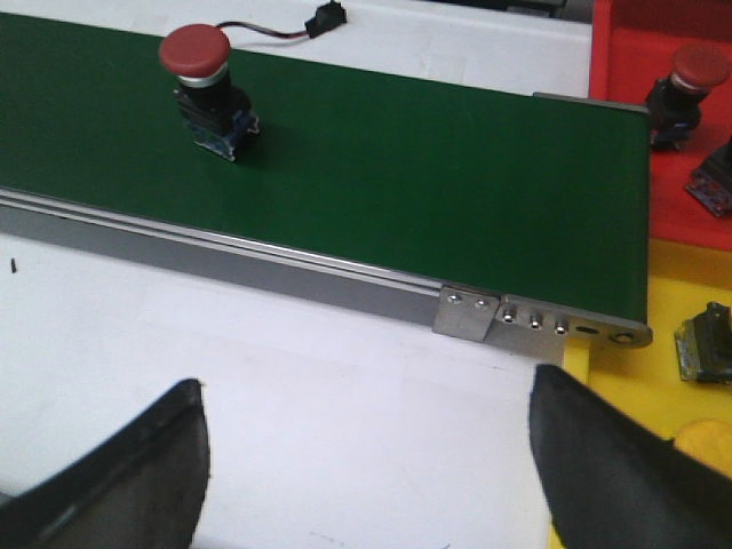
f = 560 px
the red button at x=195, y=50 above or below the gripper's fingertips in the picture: above
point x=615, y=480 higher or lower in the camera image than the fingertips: lower
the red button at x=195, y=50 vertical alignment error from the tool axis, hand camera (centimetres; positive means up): 7.0
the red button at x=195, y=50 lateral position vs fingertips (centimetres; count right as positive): -9.3
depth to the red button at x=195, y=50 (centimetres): 29.8
